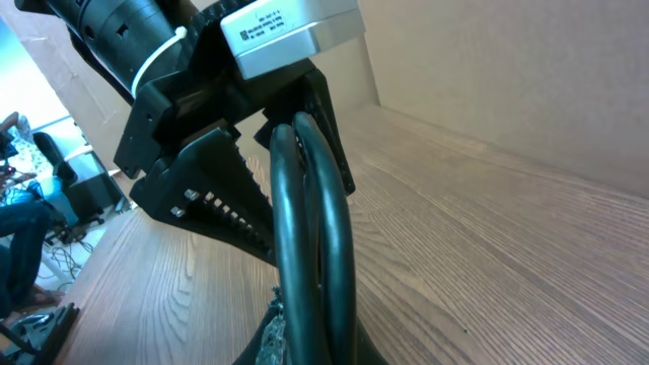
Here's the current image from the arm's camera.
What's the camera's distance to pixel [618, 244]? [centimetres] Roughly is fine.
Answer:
32 centimetres
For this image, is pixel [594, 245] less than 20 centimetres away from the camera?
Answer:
no
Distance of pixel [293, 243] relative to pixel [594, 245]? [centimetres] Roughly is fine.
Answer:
39 centimetres
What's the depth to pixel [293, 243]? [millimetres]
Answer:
66 millimetres
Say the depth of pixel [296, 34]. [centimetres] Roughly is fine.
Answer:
12 centimetres
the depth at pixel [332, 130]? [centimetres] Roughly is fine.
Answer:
20 centimetres
